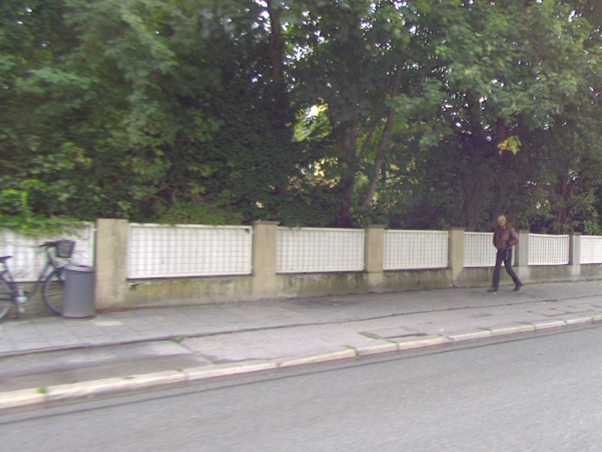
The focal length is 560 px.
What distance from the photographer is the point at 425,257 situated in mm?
13601

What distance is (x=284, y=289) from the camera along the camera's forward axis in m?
11.3

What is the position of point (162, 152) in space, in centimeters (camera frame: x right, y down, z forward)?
(-229, -118, 981)

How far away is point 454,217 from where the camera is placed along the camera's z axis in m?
14.3

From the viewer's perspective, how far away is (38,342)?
23.9 feet

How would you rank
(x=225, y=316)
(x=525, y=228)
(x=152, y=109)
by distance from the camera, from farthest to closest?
(x=525, y=228) → (x=225, y=316) → (x=152, y=109)

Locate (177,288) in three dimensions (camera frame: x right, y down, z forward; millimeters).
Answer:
(-2116, 1052, 10164)

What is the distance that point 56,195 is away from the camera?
9244 mm

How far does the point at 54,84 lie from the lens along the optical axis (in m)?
8.66

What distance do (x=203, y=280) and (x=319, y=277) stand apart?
2531 mm

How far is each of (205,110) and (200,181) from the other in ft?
4.07

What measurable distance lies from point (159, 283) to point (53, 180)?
2250mm

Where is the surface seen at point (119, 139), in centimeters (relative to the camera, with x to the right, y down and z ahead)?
(-283, -132, 938)

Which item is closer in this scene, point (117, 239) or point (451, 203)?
point (117, 239)

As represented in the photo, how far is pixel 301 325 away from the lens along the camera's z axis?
874 centimetres

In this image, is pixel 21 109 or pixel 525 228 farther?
pixel 525 228

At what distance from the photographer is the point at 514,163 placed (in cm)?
1482

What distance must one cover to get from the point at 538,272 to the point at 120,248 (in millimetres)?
11730

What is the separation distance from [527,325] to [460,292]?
356 cm

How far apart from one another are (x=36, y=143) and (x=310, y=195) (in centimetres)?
497

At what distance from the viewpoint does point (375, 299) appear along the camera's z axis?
37.6 ft

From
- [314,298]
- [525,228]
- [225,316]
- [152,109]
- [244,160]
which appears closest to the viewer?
[152,109]
